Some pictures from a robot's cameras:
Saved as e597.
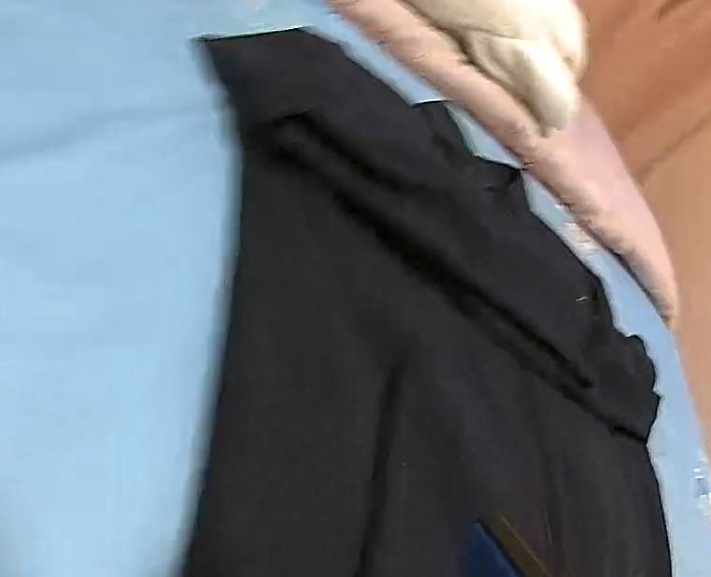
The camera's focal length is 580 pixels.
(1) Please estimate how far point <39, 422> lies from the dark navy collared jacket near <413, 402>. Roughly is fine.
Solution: 0.20 m
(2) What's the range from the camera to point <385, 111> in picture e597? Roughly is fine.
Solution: 0.46 m
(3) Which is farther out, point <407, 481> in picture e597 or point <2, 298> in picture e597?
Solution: Point <407, 481> in picture e597
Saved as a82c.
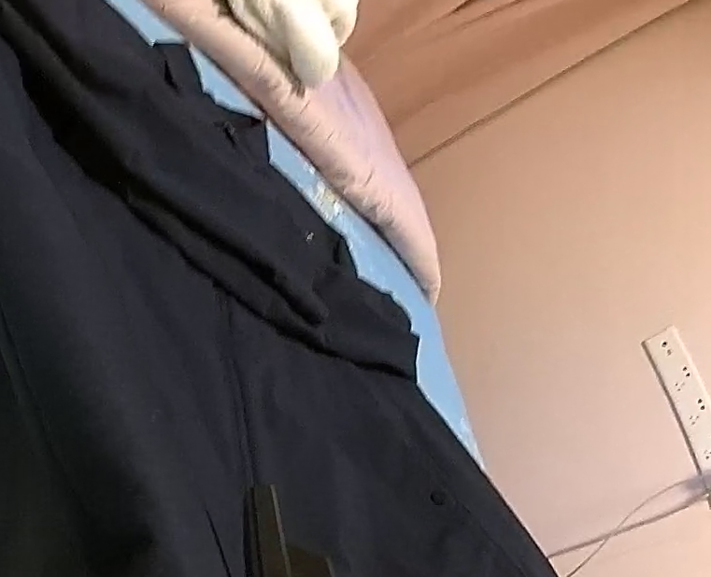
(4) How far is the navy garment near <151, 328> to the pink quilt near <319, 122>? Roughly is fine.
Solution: 0.60 m
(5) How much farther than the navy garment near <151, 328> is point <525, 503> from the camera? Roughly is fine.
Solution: 0.84 m
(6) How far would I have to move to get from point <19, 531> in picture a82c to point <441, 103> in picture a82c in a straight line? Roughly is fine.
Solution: 1.75 m
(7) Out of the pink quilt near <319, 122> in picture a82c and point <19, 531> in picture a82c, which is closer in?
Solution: Point <19, 531> in picture a82c
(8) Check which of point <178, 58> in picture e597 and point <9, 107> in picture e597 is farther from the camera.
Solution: Point <178, 58> in picture e597
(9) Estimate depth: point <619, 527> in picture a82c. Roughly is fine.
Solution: 0.96 m
